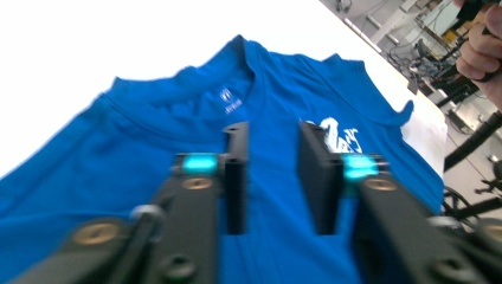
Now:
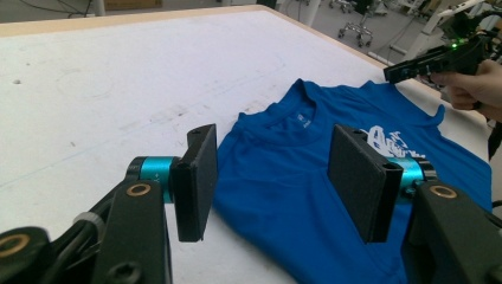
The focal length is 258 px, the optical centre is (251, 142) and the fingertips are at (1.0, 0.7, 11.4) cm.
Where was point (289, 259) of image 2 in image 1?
out of view
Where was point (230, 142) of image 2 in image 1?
[78, 131]
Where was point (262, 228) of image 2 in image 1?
out of view
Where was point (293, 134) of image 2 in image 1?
[203, 122]
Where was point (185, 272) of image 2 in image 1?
out of view
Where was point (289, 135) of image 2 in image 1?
[197, 123]
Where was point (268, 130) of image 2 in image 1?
[163, 112]
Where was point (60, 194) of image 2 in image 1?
out of view
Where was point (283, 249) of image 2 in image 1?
out of view
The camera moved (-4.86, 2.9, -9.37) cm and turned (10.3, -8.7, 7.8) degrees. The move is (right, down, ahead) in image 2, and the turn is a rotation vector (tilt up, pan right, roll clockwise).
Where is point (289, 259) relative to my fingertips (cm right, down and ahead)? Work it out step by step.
Match in image 1: out of view, so can't triangulate
Depth by eye: about 16.7 cm
Right of the camera = (x - centre x) * depth / focal length = (289 - 251) * 16.7 / 258 = 2.5 cm
Down from the camera = (y - centre y) * depth / focal length = (259 - 142) * 16.7 / 258 = 7.6 cm
From the fingertips = (right, down, depth) - fingertips = (2.5, 7.6, 16.7) - (1.0, 0.7, 11.4) = (1.5, 6.9, 5.3) cm
Between the fingers? no
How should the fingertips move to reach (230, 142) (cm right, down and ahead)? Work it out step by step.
Match in image 1: (78, 131)
Lens distortion: small
With the camera's turn undone = (78, 131) rotated by (-10.3, 8.7, -7.8) degrees = (131, 196)
Disparity in x = 131 - 230 = -99 px
Pixels from centre = 131 - 251 = -120 px
Depth = (focal length * move right - pixels from centre * move ahead) / disparity = (258 * (-4.86) - (-120) * (-9.37)) / (-99) = (-1253.88 - 1124.4) / (-99) = -2378.28 / (-99) = 24.0 cm
Right of the camera = (x - centre x) * depth / focal length = (230 - 251) * 24.0 / 258 = -2.0 cm
Down from the camera = (y - centre y) * depth / focal length = (142 - 142) * 24.0 / 258 = 0.0 cm
From the fingertips = (right, down, depth) - fingertips = (-2.0, 0.0, 24.0) - (1.0, 0.7, 11.4) = (-3.0, -0.7, 12.6) cm
Between the fingers? no
